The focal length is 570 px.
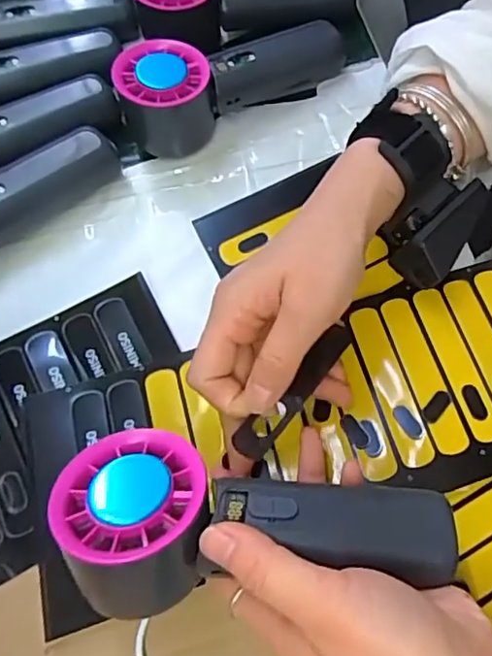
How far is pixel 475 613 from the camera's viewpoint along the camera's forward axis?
0.222m

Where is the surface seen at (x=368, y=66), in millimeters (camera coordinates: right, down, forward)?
(91, -192, 394)

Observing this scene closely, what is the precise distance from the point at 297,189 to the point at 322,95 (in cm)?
8.4

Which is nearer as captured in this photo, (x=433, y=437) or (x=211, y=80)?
(x=433, y=437)

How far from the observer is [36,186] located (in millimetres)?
365

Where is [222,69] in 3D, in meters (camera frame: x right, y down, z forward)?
(-0.013, -0.170, 0.366)

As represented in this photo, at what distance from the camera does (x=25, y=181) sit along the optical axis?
0.364 meters

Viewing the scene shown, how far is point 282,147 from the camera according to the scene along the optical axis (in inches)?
14.85

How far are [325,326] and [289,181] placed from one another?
0.131 meters

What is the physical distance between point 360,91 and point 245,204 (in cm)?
12.3

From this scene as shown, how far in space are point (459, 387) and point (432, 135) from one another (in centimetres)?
13.5

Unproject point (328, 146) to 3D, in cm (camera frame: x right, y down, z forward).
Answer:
(5.8, -12.4, 37.3)

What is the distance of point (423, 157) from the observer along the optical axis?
0.278m

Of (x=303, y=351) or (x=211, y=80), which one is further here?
(x=211, y=80)

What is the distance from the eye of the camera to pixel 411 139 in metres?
0.269

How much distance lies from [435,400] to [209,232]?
0.166m

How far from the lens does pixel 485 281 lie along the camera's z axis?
32.1cm

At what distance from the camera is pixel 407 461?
28.6 centimetres

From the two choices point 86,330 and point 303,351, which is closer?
point 303,351

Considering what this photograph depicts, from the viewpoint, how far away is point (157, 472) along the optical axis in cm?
24.6
